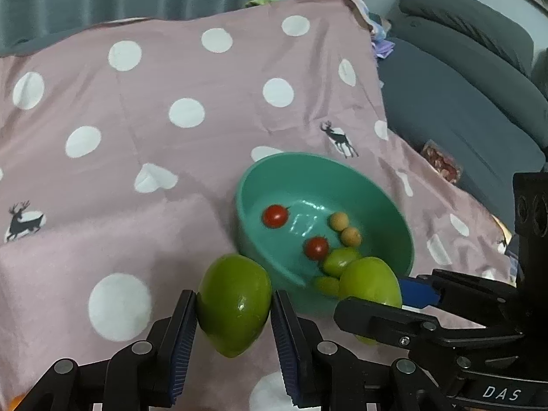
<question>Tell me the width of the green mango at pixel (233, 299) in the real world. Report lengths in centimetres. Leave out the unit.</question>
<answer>3.2</answer>
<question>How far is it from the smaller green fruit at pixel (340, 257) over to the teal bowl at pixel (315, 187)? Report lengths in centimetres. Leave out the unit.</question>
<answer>11.5</answer>
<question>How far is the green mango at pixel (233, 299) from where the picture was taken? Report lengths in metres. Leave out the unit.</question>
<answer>0.106</answer>
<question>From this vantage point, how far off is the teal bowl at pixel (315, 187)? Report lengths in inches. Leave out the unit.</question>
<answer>14.1</answer>
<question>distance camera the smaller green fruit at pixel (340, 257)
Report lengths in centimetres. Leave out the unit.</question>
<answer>28.7</answer>
